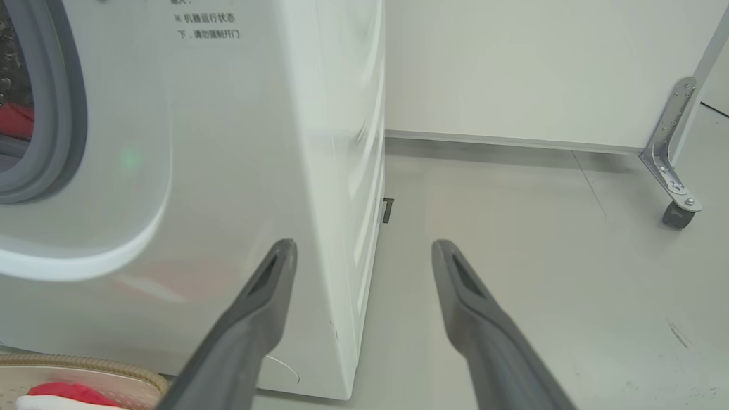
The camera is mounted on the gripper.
The picture puts the point at (585, 241) at a depth of 62.1 centimeters.
The vector from the metal caster bracket at (674, 197) to the point at (585, 241) has a length of 18.5 centimeters.
In camera coordinates, the metal caster bracket at (674, 197) has a depth of 62.9 centimeters.
